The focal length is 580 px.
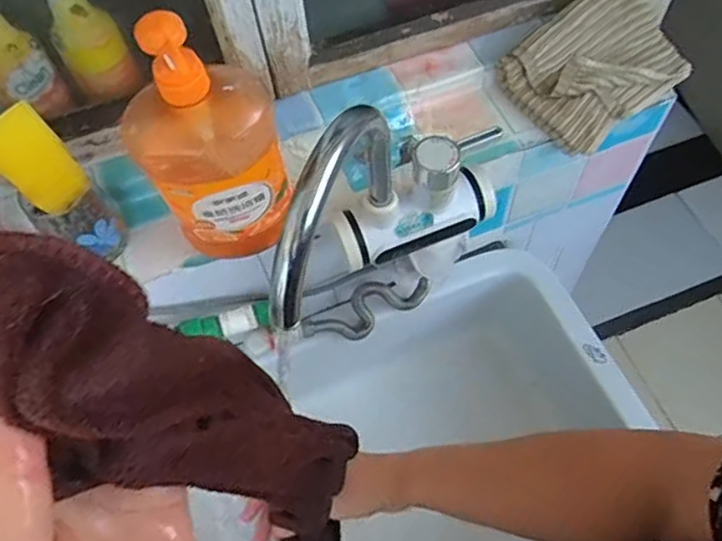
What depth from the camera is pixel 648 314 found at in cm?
148.5

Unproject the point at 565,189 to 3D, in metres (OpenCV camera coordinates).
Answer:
(0.277, -0.111, 0.786)

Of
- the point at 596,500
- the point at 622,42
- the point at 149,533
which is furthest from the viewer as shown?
the point at 622,42

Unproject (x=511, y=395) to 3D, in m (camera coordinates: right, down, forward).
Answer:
(0.240, 0.198, 0.941)

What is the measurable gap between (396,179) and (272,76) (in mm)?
178

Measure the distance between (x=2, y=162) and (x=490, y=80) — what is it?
0.51 meters

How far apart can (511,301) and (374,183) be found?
0.45 meters

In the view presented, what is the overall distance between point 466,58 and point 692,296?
3.712 feet

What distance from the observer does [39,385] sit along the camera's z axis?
15.3 centimetres

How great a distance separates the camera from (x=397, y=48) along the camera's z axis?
673 mm

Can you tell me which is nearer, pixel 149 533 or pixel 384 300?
pixel 149 533

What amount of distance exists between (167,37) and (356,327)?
481 millimetres

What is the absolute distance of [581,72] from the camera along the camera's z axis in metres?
0.66

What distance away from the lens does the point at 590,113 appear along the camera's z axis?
655 mm

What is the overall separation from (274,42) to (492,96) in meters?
0.27

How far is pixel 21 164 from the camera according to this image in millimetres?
499

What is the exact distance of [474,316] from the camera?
93.3cm

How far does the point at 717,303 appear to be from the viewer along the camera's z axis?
1496 mm

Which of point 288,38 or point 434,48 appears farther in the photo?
point 434,48

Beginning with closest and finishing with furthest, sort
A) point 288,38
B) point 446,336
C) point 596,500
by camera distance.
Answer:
point 596,500
point 288,38
point 446,336

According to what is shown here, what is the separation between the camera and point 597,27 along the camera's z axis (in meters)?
0.66

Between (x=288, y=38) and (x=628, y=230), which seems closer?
(x=288, y=38)

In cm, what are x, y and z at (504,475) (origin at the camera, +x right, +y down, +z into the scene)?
(10.6, 15.1, 43.8)
